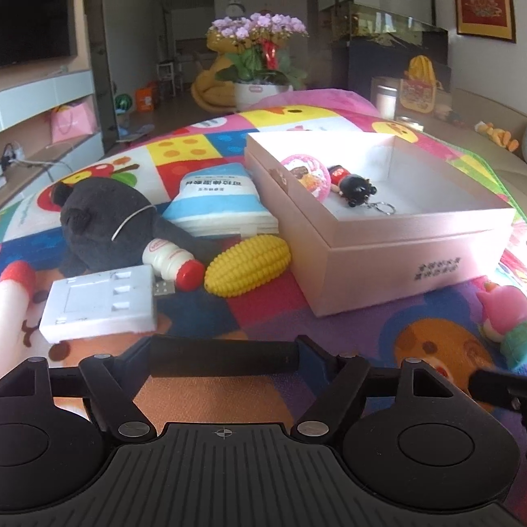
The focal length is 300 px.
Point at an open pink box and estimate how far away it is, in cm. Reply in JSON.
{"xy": [397, 256], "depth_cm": 15.8}
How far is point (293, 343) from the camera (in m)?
0.138
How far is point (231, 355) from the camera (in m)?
0.131
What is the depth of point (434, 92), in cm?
131.1
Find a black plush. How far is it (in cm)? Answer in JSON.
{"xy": [105, 221], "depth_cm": 18.4}
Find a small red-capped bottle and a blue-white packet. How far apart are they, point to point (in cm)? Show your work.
Small red-capped bottle: at (174, 262), depth ≈ 19.6 cm
Blue-white packet: at (218, 199), depth ≈ 22.7 cm
Gap in the image plane ≈ 5.6 cm
Depth gap = 22.7 - 19.6 = 3.1 cm
Straight-line distance = √(gap in the image plane² + depth gap²) = √(5.6² + 3.1²) = 6.4 cm
